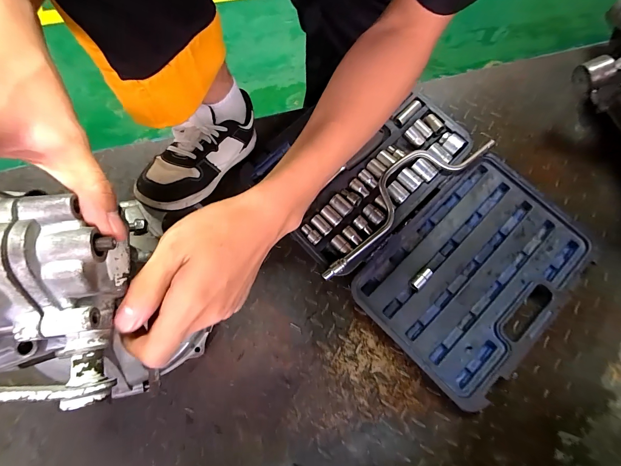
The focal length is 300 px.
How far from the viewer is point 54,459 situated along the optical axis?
1.510 ft

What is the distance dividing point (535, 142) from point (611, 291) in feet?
1.017

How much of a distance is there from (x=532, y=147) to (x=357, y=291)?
0.477m

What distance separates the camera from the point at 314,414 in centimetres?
47.2

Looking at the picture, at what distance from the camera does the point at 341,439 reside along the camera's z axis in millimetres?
464

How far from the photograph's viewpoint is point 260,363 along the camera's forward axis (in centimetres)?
49.2

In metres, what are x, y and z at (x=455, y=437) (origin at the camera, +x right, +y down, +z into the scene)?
(0.231, 0.324, 0.470)

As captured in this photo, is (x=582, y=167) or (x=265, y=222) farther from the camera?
(x=582, y=167)

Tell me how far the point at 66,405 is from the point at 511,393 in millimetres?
573

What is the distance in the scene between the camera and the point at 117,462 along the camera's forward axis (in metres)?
0.460

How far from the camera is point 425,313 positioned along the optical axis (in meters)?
0.505

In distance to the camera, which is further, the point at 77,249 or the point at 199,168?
the point at 199,168

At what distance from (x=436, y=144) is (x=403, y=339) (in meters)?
0.354

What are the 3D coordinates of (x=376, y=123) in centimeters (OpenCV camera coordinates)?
(6.6, -11.0, 29.6)

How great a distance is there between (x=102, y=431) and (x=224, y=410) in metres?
0.196

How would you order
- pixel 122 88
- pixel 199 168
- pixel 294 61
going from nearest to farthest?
pixel 122 88
pixel 199 168
pixel 294 61

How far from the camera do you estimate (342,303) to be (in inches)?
20.52

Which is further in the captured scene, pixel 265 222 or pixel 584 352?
pixel 584 352

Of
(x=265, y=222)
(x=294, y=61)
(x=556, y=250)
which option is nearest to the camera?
(x=265, y=222)

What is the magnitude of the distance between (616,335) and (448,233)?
0.999ft

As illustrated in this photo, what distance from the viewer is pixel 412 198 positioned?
52.3cm

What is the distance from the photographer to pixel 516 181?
0.538 m

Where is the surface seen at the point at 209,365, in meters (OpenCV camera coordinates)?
(-0.165, 0.217, 0.485)
